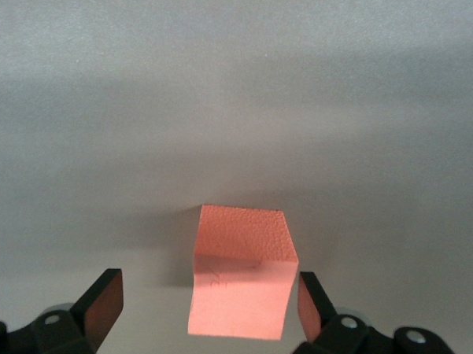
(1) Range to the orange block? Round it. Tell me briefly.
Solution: Its depth is about 7 in.
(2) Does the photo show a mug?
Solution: No.
